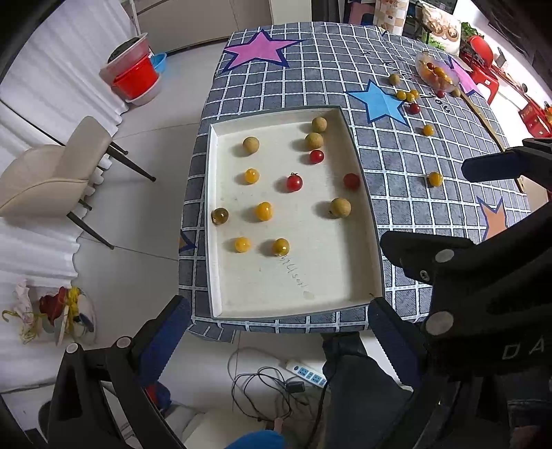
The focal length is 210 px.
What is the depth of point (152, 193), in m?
0.956
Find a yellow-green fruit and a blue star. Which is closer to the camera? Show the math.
Yellow-green fruit: at (340, 208), depth ≈ 25.7 cm
Blue star: at (380, 103), depth ≈ 31.2 cm
Compare the depths: 25.7 < 31.2
Closer: yellow-green fruit
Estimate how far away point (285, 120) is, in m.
0.309
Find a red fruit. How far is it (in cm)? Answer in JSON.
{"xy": [294, 183], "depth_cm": 27.3}
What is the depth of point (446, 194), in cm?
26.7
